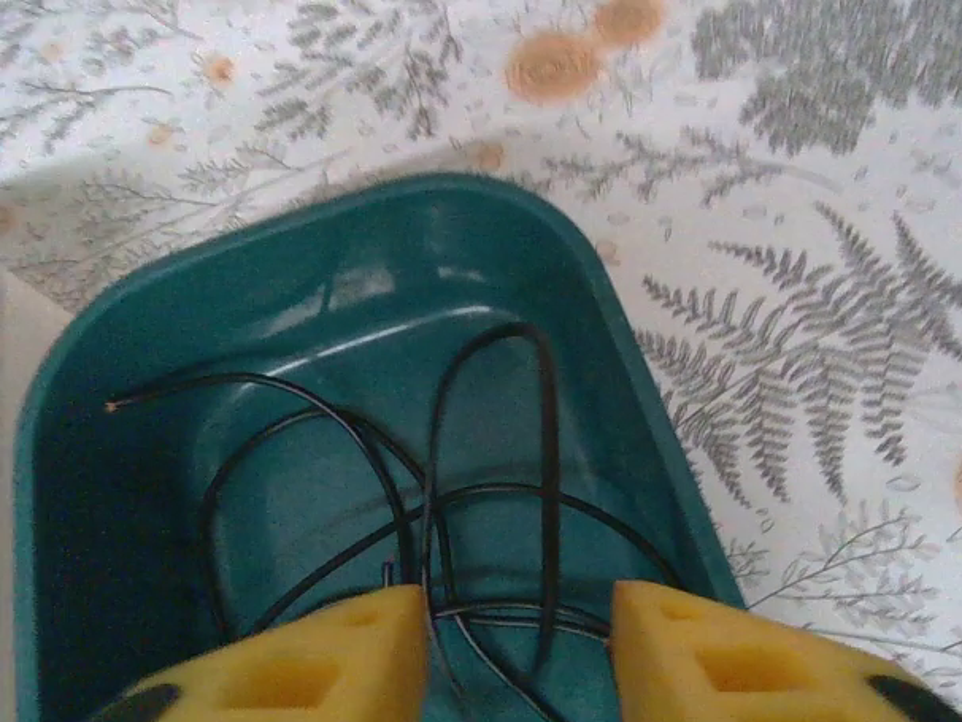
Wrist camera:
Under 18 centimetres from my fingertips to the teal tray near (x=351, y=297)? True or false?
true
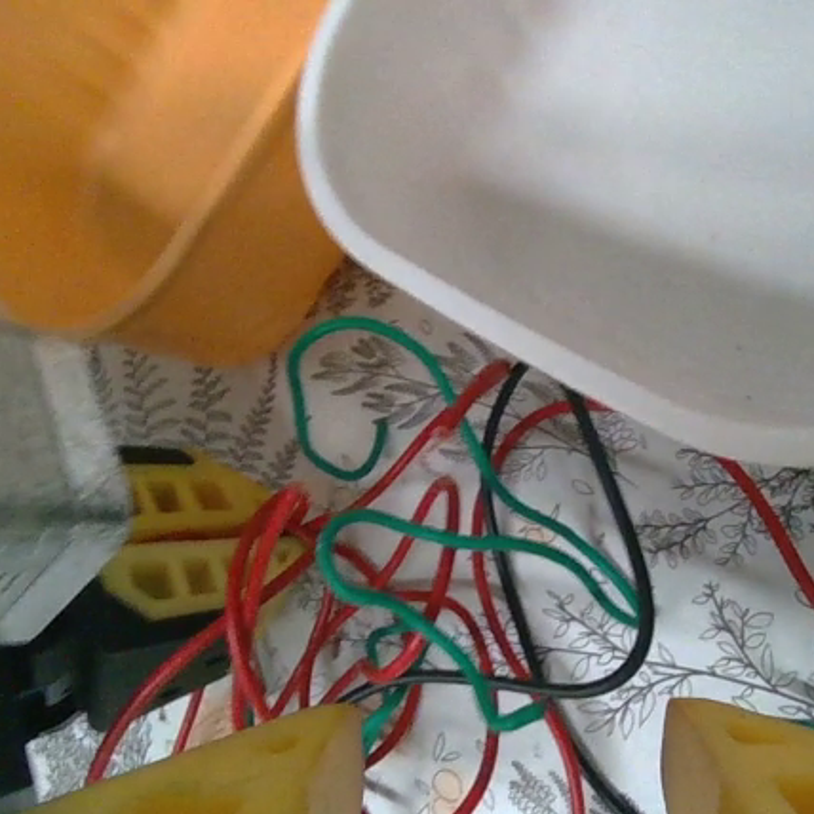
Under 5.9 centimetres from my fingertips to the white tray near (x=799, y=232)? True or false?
false
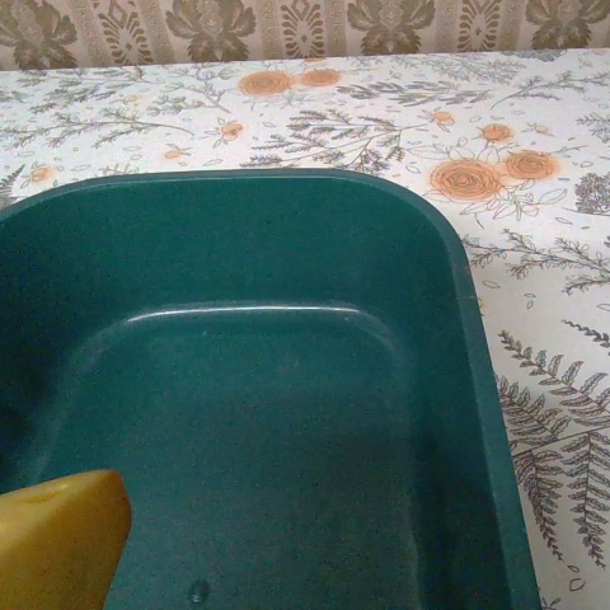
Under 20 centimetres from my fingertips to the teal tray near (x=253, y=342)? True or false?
true
